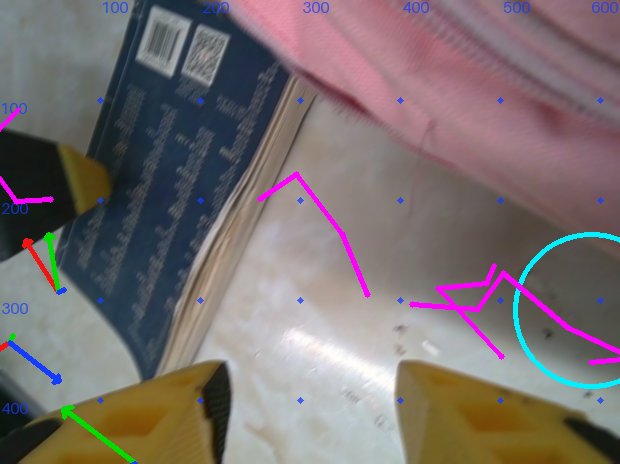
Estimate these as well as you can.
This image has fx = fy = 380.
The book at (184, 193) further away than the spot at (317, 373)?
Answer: yes
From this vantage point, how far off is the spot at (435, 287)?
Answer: approximately 14.5 cm
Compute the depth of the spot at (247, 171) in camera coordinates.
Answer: approximately 18.3 cm
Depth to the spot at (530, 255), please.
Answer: approximately 13.0 cm
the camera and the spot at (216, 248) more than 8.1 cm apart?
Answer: yes
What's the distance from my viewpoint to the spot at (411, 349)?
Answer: approximately 15.0 cm
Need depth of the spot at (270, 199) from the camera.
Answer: approximately 18.1 cm
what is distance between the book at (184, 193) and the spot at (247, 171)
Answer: approximately 4.3 cm
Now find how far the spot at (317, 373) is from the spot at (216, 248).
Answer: approximately 8.0 cm
